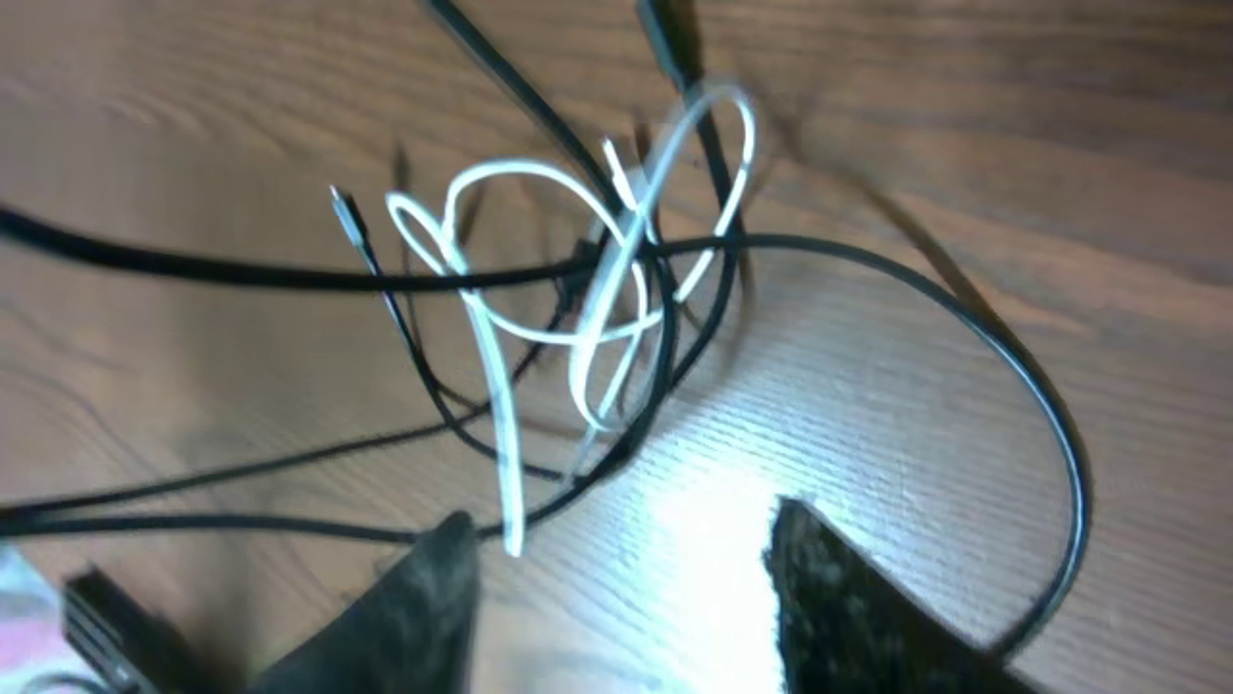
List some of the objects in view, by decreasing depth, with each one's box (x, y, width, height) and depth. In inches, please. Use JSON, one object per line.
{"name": "black cable", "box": [331, 187, 145, 241], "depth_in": 12.9}
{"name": "white cable", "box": [385, 81, 370, 474], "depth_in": 11.8}
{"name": "black cable", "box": [426, 0, 196, 214], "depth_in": 9.9}
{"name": "black cable", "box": [638, 0, 110, 386], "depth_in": 9.1}

